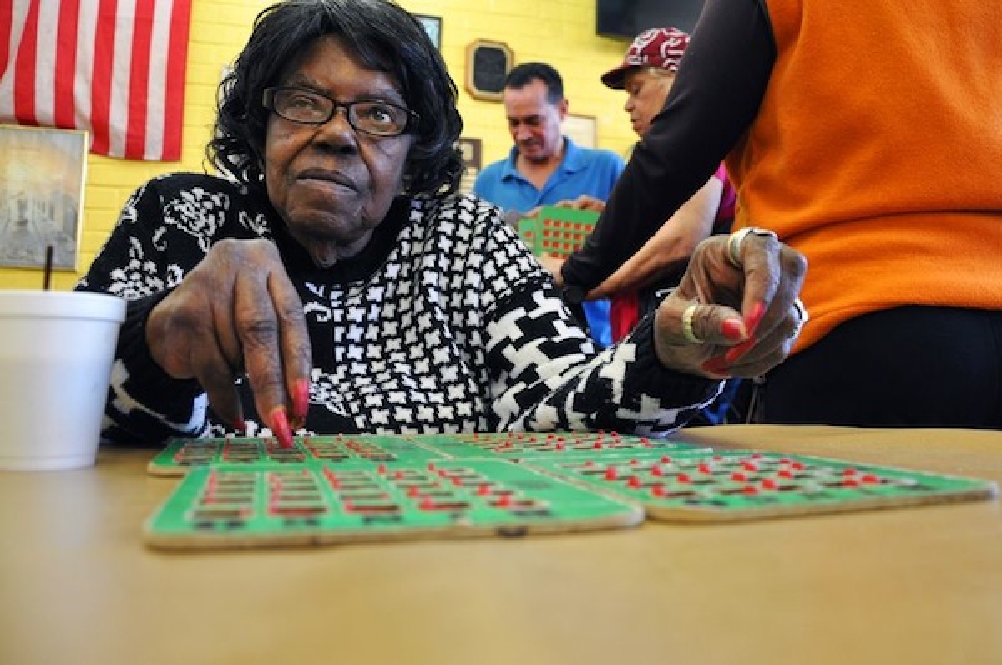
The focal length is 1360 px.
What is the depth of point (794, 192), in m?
2.01
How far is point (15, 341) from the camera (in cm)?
140.0
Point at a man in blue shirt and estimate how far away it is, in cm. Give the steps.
Pixel: (546, 162)
Endpoints: (520, 65), (603, 343)
Size in the image = √((603 − 520)² + (343 − 65)²) = 290 px
Physical size ≈ 91.2 cm
Depth = focal length × physical size ÷ size in the image = 1360 × 91.2 ÷ 290 = 427.7 cm
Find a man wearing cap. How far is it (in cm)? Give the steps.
Pixel: (688, 218)
Endpoints: (628, 331), (662, 30)
Size in the image = √((662 − 628)² + (331 − 30)²) = 303 px
Physical size ≈ 64.1 cm
Depth = focal length × physical size ÷ size in the image = 1360 × 64.1 ÷ 303 = 287.7 cm
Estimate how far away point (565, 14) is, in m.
5.23
